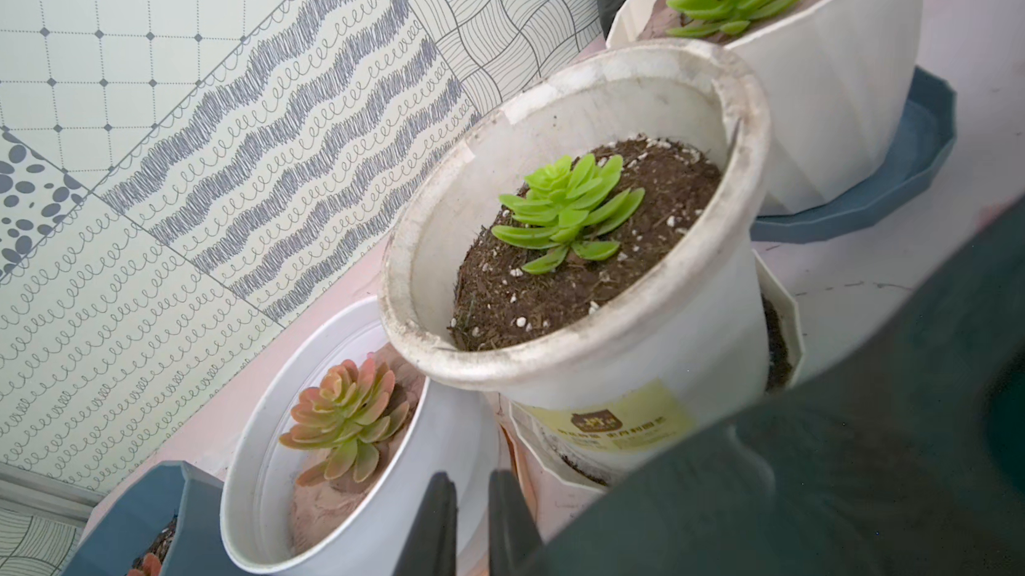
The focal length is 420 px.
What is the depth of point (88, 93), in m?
0.439
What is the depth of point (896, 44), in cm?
18.0
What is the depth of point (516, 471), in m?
0.244
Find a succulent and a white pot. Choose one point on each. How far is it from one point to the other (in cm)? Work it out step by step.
Succulent: pixel (564, 212), depth ≈ 17.8 cm
White pot: pixel (831, 60), depth ≈ 17.4 cm
Offset across the image ≈ 12.6 cm
Depth offset = 17.8 - 17.4 = 0.4 cm
Total distance = √(offset across the image² + depth offset²) = √(12.6² + 0.4²) = 12.6 cm
